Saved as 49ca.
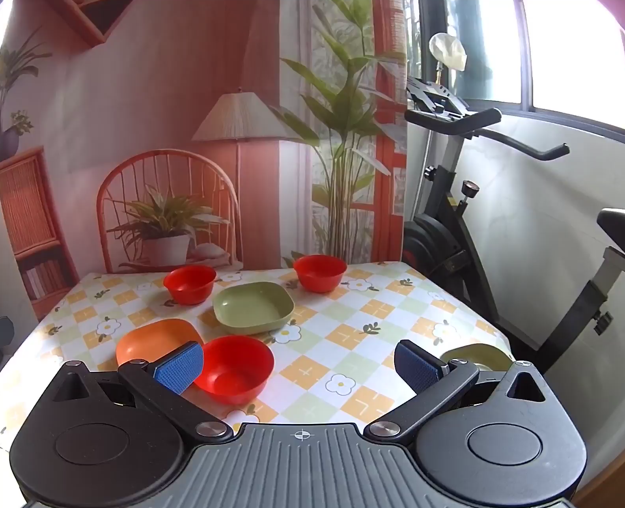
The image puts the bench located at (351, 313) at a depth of 57 centimetres.
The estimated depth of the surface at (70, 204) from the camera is 61 centimetres.
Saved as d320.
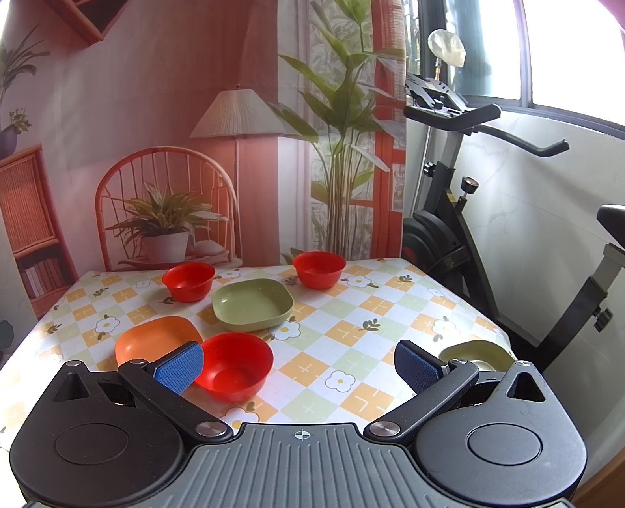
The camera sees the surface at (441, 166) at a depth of 85 centimetres.
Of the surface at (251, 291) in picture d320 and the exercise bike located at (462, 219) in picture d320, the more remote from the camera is the exercise bike located at (462, 219) in picture d320.
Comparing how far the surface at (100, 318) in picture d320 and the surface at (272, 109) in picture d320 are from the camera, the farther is the surface at (272, 109) in picture d320.
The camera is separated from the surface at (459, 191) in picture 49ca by 92 centimetres.
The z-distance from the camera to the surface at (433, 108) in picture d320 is 74 centimetres.
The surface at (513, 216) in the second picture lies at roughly 88 centimetres from the camera.
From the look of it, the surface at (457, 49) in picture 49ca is 97 centimetres from the camera.
